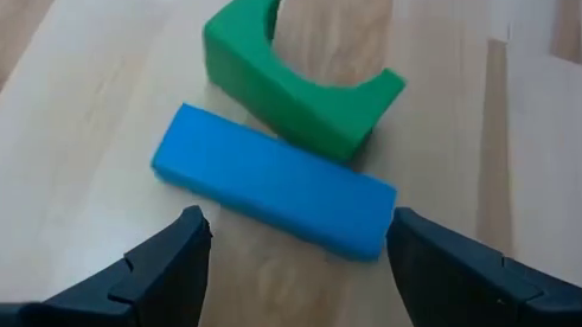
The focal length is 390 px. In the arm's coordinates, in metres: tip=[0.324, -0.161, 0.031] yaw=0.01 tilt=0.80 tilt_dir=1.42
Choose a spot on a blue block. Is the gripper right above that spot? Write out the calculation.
Blue block: pixel (274, 196)
Going straight down, the gripper lands at: (290, 236)
Gap right in the image ≈ -0.006 m
Gap up in the image ≈ 0.010 m
Image right, in the arm's axes = (cos(yaw), sin(yaw)) = (cos(0.01), sin(0.01)) = (1.000, 0.010)
Image up, in the arm's axes = (-sin(yaw), cos(yaw)) = (-0.010, 1.000)
Move = gap right · image right + gap up · image up = -0.006 · (1.000, 0.010) + 0.010 · (-0.010, 1.000) = (-0.006, 0.010) m
Goal = tip + move = (0.324, -0.161) + (-0.006, 0.010) = (0.318, -0.151) m
Distance to move = √((-0.006)² + 0.010²) = 0.012 m
Lined up (within 0.02 m)? 0.012 < 0.02, so yes
